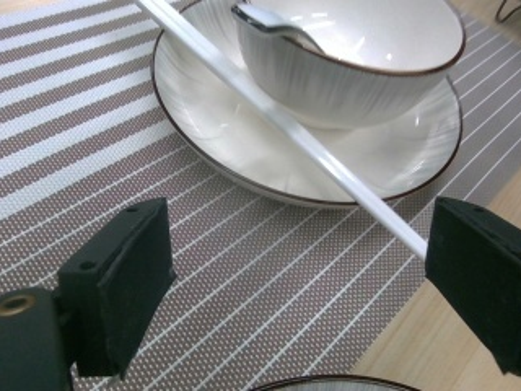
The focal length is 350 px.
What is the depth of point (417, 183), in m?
0.175
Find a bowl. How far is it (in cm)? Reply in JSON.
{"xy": [391, 41], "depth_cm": 20.8}
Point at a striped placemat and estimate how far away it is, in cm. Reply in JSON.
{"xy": [51, 145], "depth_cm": 18.7}
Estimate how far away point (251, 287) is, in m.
0.164
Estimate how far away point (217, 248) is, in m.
0.172
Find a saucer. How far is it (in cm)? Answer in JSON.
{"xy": [396, 152], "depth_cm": 21.1}
